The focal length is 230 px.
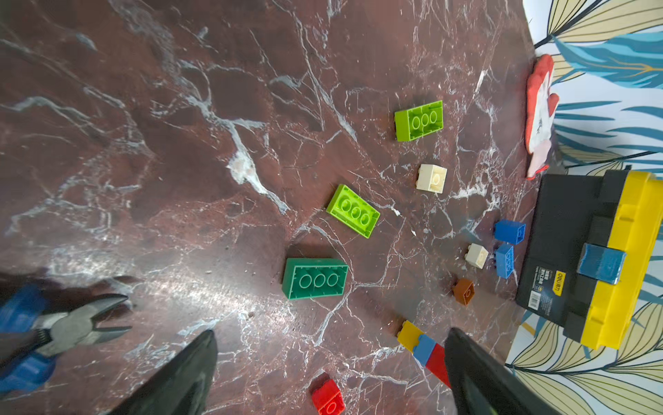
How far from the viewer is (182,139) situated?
0.17 meters

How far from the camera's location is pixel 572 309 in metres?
0.52

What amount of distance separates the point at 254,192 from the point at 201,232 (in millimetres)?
52

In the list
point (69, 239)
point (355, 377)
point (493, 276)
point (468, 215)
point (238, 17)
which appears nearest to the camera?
point (69, 239)

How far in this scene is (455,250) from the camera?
1.343 ft

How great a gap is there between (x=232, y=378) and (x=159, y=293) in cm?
11.0

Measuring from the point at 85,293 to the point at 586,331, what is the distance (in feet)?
2.69

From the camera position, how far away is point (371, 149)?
26.7 cm

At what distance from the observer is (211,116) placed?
7.01 inches

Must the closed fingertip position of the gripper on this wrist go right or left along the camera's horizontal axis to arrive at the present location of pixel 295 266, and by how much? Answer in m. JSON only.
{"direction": "left", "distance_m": 0.033}

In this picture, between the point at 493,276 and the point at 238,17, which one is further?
the point at 493,276

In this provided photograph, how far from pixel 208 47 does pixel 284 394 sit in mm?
322

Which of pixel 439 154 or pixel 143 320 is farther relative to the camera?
pixel 439 154

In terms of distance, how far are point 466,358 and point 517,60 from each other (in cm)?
52.6

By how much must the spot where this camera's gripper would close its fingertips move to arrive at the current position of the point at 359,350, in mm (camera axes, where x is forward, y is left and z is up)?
(222, -38, -133)

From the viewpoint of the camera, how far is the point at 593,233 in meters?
0.49

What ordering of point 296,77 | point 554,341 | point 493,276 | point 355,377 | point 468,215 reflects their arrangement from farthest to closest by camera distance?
point 554,341 > point 493,276 > point 468,215 > point 355,377 > point 296,77

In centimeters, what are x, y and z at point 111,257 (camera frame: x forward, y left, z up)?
(16.0, 15.2, -3.3)

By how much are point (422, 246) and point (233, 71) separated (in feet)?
1.04

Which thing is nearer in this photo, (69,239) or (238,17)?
(69,239)

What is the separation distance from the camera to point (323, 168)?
0.24 meters

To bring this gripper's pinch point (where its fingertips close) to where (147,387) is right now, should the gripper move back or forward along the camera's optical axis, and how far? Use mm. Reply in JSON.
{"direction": "back", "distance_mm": 30}

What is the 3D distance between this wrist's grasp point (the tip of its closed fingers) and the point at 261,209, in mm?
140

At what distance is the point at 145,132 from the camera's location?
159 millimetres

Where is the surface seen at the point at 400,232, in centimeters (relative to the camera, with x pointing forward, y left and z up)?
(32.1, -9.6, -3.3)

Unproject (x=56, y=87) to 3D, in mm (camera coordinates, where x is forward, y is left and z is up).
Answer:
(134, 159, 65)

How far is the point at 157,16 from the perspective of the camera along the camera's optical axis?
0.15 m
